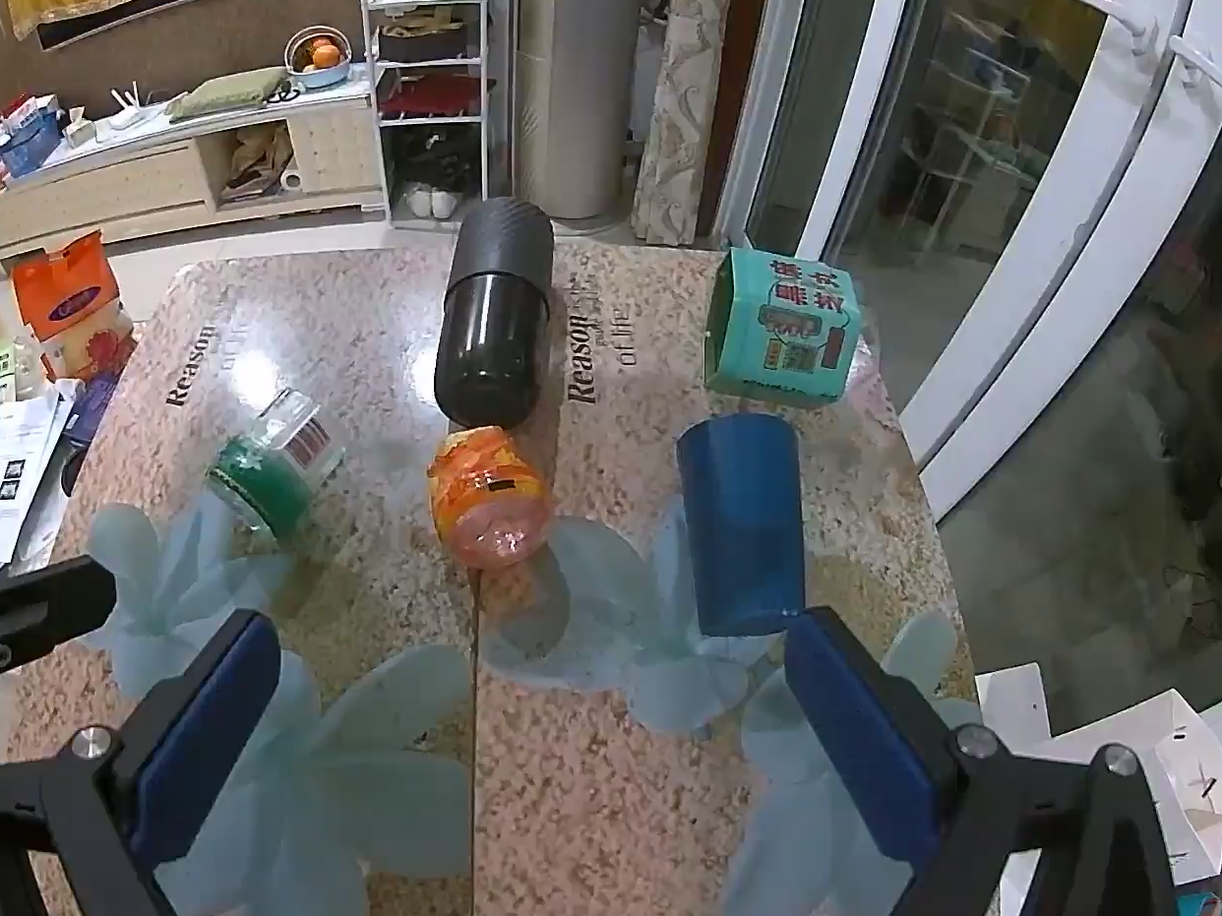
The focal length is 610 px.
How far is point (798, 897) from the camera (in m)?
0.239
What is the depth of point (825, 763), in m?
0.286
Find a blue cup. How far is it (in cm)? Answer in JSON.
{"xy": [740, 459], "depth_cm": 32.5}
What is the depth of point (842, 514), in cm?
38.4
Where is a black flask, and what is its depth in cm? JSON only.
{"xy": [500, 282], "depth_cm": 39.7}
